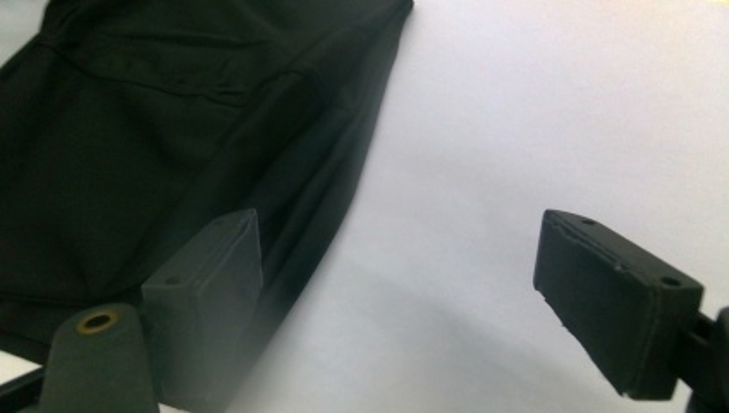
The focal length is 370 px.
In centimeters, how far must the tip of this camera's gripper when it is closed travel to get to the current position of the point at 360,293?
4.0

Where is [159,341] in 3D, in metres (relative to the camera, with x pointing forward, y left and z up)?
(0.063, 0.035, -0.023)

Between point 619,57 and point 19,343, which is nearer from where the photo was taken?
point 19,343

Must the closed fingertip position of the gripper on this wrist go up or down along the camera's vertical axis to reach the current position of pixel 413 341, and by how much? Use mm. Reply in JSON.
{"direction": "down", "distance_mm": 39}

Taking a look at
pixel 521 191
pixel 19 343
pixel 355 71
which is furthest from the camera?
pixel 355 71

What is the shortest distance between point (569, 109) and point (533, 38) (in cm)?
6.2

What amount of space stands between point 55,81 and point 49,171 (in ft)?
0.23

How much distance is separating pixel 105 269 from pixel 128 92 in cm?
11.5

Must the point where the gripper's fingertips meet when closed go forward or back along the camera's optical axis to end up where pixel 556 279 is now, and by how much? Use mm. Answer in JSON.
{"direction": "back", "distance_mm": 24}

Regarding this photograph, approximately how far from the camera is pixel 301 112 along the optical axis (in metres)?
0.19

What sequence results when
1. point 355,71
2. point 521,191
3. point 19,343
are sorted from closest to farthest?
point 19,343 < point 521,191 < point 355,71

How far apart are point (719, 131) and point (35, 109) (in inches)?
14.00

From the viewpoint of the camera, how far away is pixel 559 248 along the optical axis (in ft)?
0.28

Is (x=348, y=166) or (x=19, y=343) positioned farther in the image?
(x=348, y=166)

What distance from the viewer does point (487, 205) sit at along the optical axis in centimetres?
16.2

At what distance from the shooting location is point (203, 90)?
21.2 centimetres

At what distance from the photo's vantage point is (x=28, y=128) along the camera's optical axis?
0.20 m

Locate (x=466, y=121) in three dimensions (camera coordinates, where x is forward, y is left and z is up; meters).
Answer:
(0.190, -0.053, 0.044)

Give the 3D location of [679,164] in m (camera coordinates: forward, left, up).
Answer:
(0.171, -0.146, 0.020)

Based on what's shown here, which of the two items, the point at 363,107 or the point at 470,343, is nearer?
the point at 470,343

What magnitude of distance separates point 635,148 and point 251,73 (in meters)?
0.20

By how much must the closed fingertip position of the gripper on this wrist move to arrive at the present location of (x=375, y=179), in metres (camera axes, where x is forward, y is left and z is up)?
(0.059, 0.003, 0.021)

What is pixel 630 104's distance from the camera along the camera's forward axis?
193 mm

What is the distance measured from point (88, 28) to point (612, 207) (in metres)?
0.33

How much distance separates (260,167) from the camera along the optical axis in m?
0.17

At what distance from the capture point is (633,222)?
15.6cm

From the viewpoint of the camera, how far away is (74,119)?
20.3 cm
